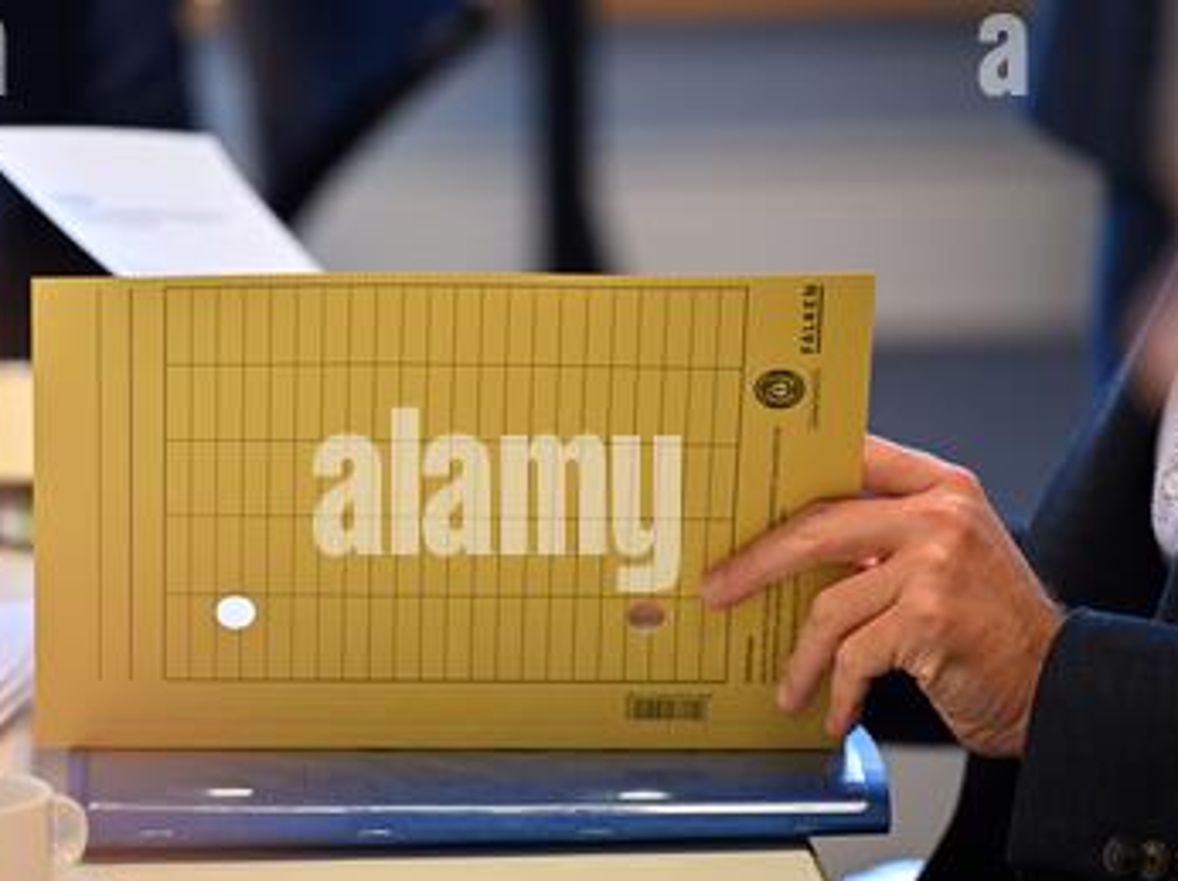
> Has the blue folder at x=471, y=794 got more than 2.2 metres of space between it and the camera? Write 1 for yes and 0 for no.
0
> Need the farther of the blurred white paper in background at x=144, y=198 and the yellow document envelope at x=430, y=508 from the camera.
the blurred white paper in background
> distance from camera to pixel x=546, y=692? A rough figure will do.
1.7 metres
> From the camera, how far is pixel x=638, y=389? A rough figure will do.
1.6 metres
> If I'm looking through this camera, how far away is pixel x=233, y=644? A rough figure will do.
1.6 metres
